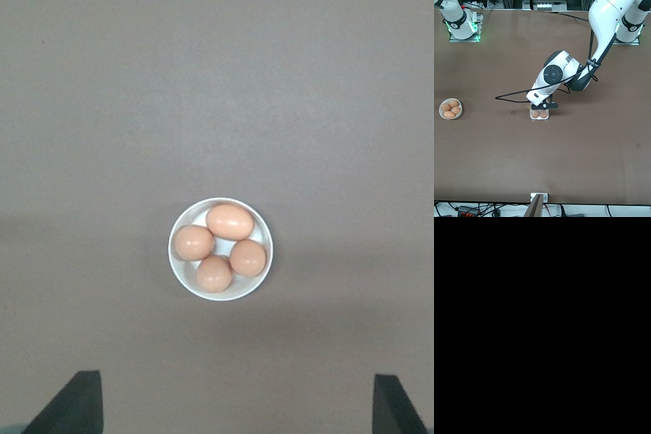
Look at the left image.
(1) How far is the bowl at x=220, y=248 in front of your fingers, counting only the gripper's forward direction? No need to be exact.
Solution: approx. 40 centimeters
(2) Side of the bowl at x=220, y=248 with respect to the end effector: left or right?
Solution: left
